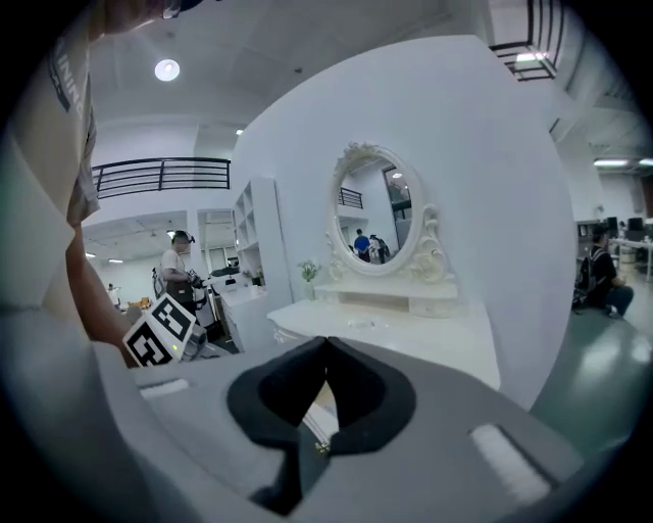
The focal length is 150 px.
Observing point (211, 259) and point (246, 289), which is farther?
point (211, 259)

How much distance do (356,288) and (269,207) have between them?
3.933ft

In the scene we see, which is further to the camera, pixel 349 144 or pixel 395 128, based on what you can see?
pixel 349 144

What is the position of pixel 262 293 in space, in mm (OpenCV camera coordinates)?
(-638, 339, 1445)

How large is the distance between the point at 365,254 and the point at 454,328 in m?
0.569

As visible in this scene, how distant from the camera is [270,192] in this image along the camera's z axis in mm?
1471

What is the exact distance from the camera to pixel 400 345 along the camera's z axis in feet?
1.303

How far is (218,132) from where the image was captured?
10.754ft

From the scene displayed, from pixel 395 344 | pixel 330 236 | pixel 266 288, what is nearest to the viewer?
pixel 395 344

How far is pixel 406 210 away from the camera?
66.2 centimetres

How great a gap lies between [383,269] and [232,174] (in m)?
3.672

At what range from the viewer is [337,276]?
0.992m

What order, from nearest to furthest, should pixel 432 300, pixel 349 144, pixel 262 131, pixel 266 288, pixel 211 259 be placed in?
pixel 432 300
pixel 349 144
pixel 266 288
pixel 262 131
pixel 211 259

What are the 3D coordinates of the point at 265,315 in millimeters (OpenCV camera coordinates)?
(-584, 530, 1367)

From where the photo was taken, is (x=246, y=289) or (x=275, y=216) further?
(x=246, y=289)

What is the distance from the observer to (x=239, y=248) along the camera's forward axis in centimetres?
190.3

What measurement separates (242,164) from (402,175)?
2772 millimetres

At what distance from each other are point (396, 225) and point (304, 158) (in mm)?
931

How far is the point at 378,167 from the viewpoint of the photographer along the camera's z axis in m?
0.720

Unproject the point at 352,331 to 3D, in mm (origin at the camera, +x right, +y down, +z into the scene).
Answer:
(95, 269, 542)

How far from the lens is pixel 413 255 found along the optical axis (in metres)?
0.641

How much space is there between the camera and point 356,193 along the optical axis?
853mm

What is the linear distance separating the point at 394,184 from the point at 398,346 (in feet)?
2.289
